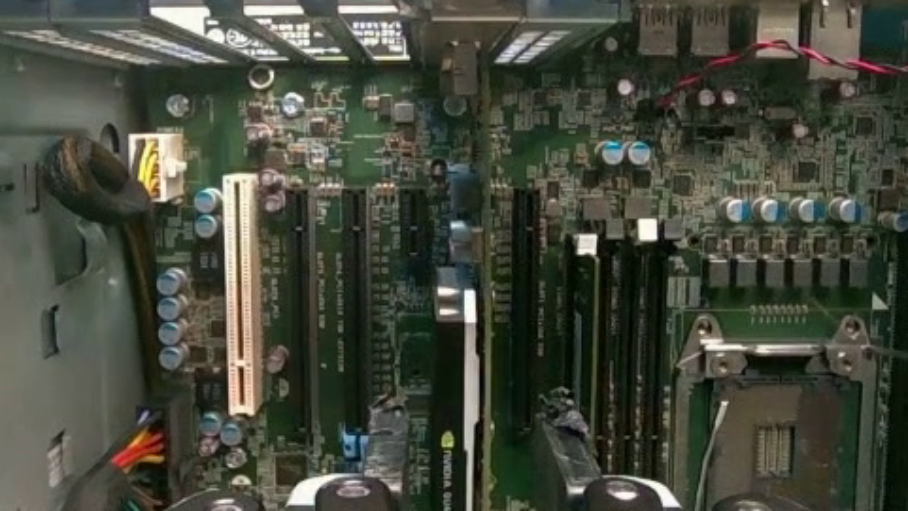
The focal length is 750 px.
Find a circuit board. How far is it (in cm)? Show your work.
Pixel: (631, 227)
Endpoints: (176, 361), (893, 306)
Size in the image = √((893 - 176)² + (361 - 306)²) = 719 px
True size ≈ 26.8 cm
Distance = focal length · true size / size in the image = 750 · 26.8 / 719 = 28.0 cm
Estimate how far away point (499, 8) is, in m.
0.160
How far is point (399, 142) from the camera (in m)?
0.270
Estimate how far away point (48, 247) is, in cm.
21.4
